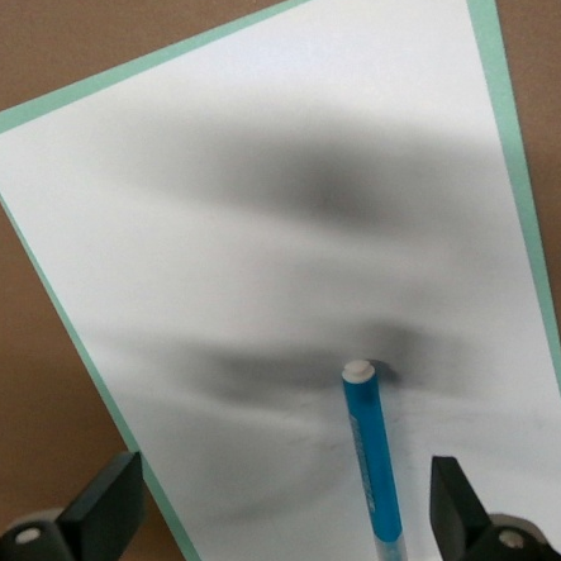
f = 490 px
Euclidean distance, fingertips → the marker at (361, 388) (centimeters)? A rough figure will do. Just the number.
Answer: 7
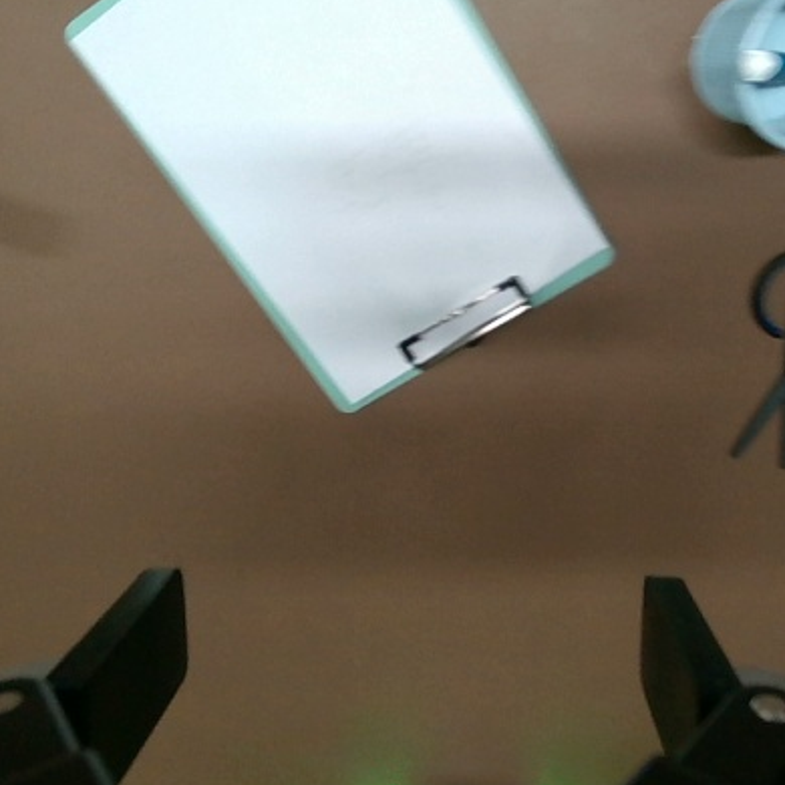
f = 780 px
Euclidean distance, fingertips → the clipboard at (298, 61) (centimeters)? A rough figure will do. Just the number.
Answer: 40
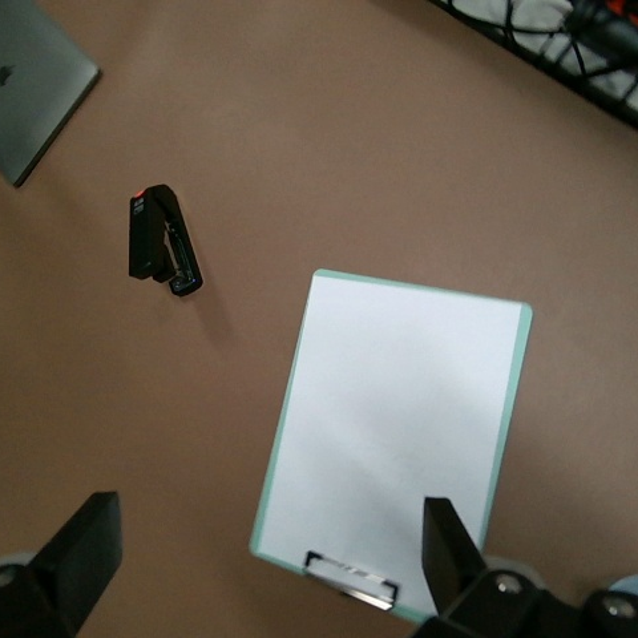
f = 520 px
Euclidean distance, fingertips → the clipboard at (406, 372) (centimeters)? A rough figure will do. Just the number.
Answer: 36
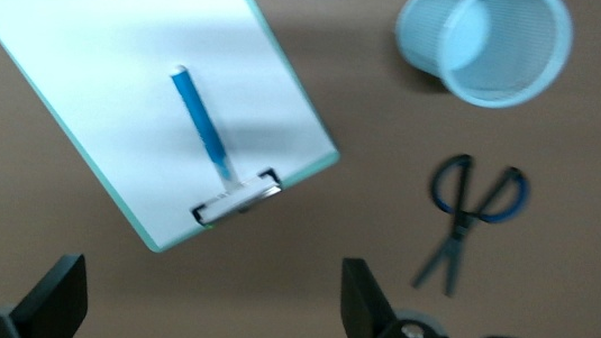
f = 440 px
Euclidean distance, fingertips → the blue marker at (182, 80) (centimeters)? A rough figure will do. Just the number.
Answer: 25
